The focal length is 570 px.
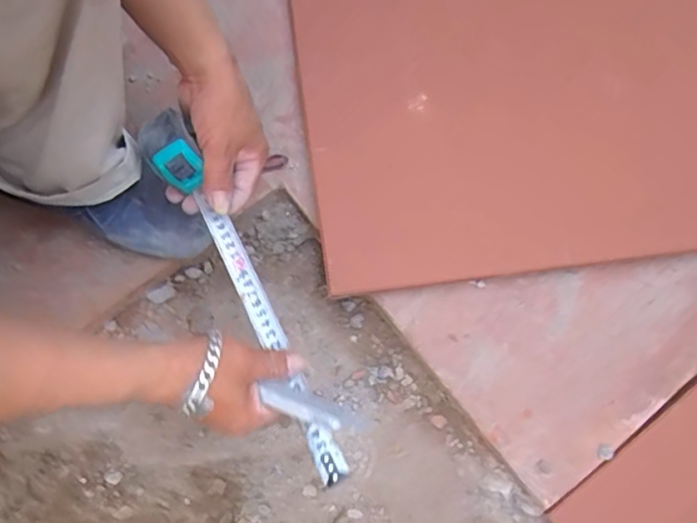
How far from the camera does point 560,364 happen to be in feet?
1.928

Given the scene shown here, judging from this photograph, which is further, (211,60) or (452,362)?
(452,362)

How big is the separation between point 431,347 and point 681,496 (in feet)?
0.962

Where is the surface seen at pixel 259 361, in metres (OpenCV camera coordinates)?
(-0.069, 0.077, 0.441)

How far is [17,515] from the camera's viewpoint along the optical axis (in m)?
0.539

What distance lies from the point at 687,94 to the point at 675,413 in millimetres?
390

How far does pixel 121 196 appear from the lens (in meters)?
0.553

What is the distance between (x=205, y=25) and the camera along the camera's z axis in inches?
18.68

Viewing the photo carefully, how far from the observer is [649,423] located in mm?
583

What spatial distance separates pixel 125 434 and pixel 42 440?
82 millimetres

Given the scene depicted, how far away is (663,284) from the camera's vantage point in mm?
616

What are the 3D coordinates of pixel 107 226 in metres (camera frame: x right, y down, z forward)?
(-0.234, -0.034, 0.551)

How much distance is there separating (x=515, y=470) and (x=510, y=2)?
1.831 ft

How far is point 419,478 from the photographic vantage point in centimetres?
57.3

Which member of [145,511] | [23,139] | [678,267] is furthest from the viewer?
[678,267]

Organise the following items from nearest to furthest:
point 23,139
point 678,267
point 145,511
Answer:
point 23,139 → point 145,511 → point 678,267

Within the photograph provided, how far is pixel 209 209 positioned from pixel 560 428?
39.9 cm

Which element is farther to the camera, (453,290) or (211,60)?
(453,290)

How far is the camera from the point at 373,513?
1.853 feet

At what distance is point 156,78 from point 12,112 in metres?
0.261

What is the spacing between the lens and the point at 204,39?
47.8cm

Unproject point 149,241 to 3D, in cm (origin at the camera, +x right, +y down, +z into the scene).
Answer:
(-19.7, -2.0, 56.2)

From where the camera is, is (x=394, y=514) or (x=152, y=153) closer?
(x=152, y=153)
